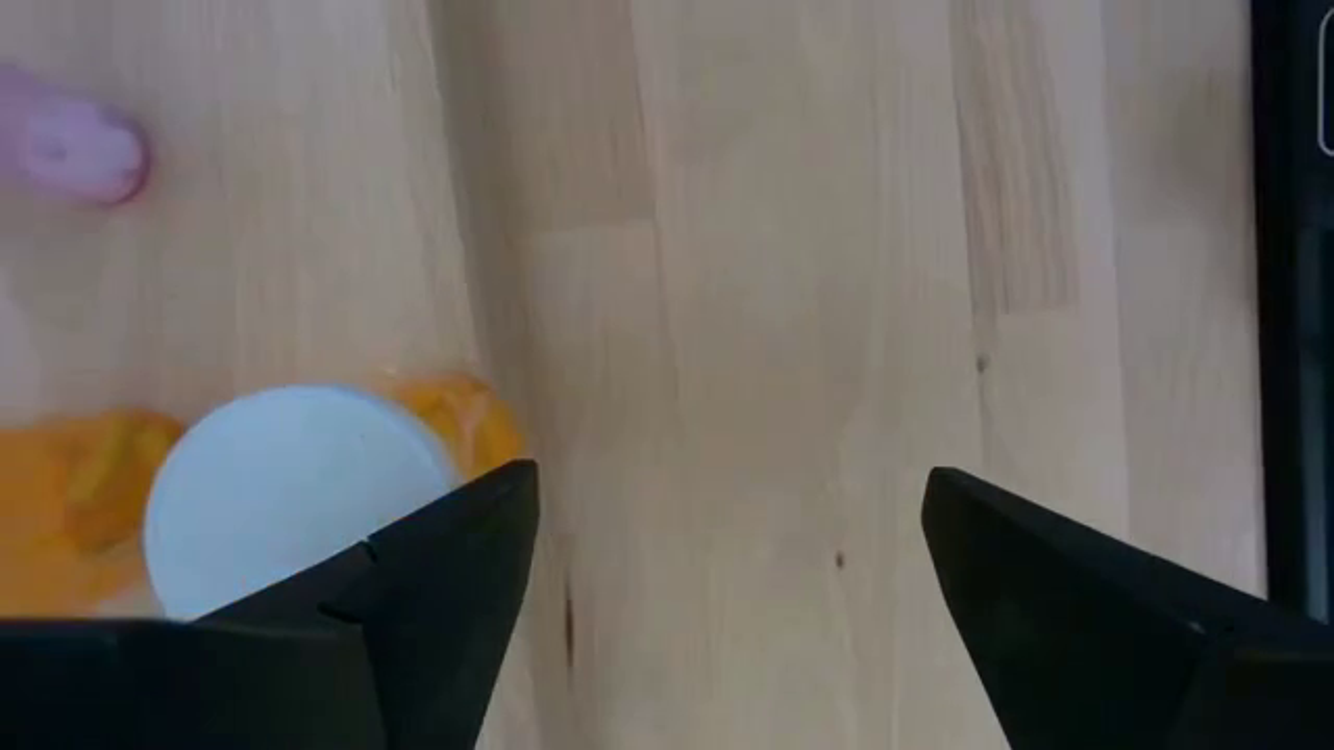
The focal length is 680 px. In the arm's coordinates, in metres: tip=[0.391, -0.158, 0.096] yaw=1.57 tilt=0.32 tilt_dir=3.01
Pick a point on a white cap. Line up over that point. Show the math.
White cap: at (313, 461)
Going straight down, the gripper lands at: (693, 431)
Offset right in the image: about -0.062 m
Offset up in the image: about 0.008 m (measured in the arm's xy plane; from this camera angle, the point appears below the landing spot)
Image right, in the arm's axes = (cos(yaw), sin(yaw)) = (cos(1.57), sin(1.57)) = (0.001, 1.000)
Image up, in the arm's axes = (-sin(yaw), cos(yaw)) = (-1.000, 0.001)
Move = offset right * image right + offset up * image up = -0.062 * (0.001, 1.000) + 0.008 * (-1.000, 0.001) = (-0.008, -0.062) m
New position = tip + move = (0.391, -0.158) + (-0.008, -0.062) = (0.383, -0.220) m
Distance to move = sqrt((-0.008)^2 + (-0.062)^2) = 0.063 m
Lined up before the move (within 0.02 m)? 0.063 >= 0.02, so no
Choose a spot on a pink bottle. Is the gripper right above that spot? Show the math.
Pink bottle: at (71, 144)
Going straight down, the gripper lands at: (693, 431)
Offset right in the image: about -0.140 m
Offset up in the image: about 0.070 m
Image right, in the arm's axes = (cos(yaw), sin(yaw)) = (cos(1.57), sin(1.57)) = (0.001, 1.000)
Image up, in the arm's axes = (-sin(yaw), cos(yaw)) = (-1.000, 0.001)
Move = offset right * image right + offset up * image up = -0.140 * (0.001, 1.000) + 0.070 * (-1.000, 0.001) = (-0.070, -0.140) m
New position = tip + move = (0.391, -0.158) + (-0.070, -0.140) = (0.321, -0.298) m
Distance to move = sqrt((-0.070)^2 + (-0.140)^2) = 0.157 m
Lined up (within 0.02 m)? 0.157 >= 0.02, so no
